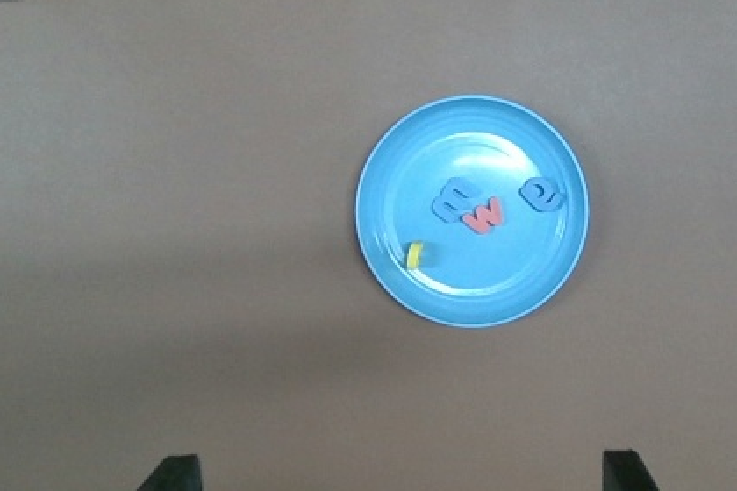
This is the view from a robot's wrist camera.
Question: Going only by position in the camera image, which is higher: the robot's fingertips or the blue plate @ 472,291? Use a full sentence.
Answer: In the camera image, the blue plate @ 472,291 appears higher than the robot's fingertips.

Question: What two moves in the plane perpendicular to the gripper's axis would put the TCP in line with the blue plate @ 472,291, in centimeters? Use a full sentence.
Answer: The sideways and vertical offset from the gripper's axis to the blue plate @ 472,291 is 3.6 centimeters to the right and 5.9 centimeters down.

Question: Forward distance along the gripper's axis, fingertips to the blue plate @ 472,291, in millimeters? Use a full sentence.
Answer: Depth-wise, along the approach, the blue plate @ 472,291 lies in front of the fingers by 434 millimeters.

